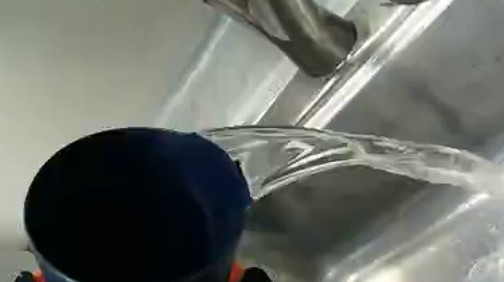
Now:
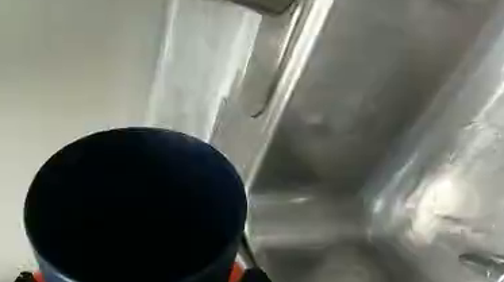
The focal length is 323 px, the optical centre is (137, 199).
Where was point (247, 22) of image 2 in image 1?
[281, 69]
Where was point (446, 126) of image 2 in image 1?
[411, 224]
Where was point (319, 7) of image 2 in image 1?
[351, 85]
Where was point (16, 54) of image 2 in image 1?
[56, 13]
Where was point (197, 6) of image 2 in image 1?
[244, 36]
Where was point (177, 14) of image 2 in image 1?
[223, 36]
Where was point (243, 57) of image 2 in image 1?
[265, 100]
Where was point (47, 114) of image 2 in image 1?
[63, 82]
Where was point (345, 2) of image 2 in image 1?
[375, 89]
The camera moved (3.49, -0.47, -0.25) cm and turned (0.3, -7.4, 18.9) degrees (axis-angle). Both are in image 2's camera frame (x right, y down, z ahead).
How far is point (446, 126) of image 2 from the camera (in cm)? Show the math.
In image 1: (411, 224)
Lens distortion: too large to triangulate
Estimated depth ≈ 34.8 cm
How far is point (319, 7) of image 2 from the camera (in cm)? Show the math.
In image 1: (351, 85)
Lens distortion: small
Corrected for the turn = (351, 85) rotated by (-0.3, 7.4, -18.9) degrees = (360, 0)
Disparity in x = 360 - 319 = 41 px
Pixels from centre = 360 - 137 = 223 px
Depth = (focal length * move right - pixels from centre * move ahead) / disparity = (323 * 3.49 - 223 * (-0.25)) / 41 = (1127.27 - (-55.75)) / 41 = 1183.02 / 41 = 28.9 cm
